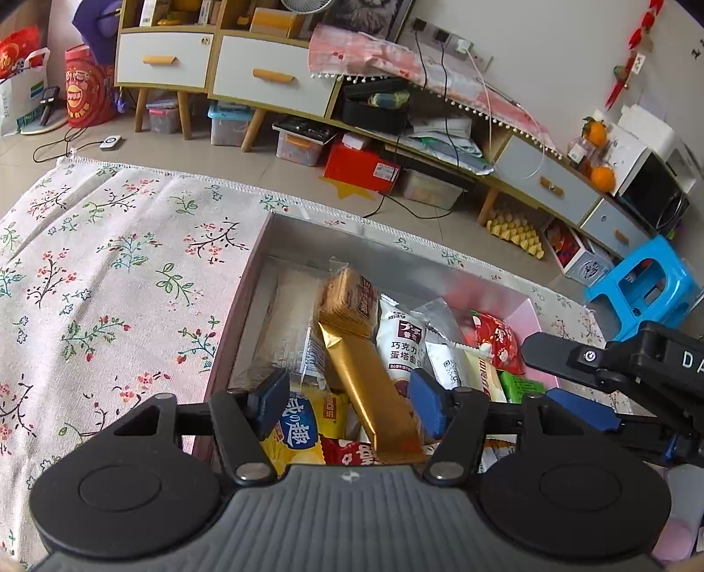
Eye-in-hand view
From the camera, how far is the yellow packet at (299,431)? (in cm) 13.2 cm, roughly.
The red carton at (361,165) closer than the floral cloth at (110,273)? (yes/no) No
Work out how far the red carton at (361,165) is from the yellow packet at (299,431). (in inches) Estimated: 31.3 in.
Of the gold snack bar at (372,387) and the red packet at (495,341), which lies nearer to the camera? The gold snack bar, I think.
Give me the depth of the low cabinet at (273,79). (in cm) About 63.3 cm from the camera.
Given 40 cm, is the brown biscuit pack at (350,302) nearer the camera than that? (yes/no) Yes
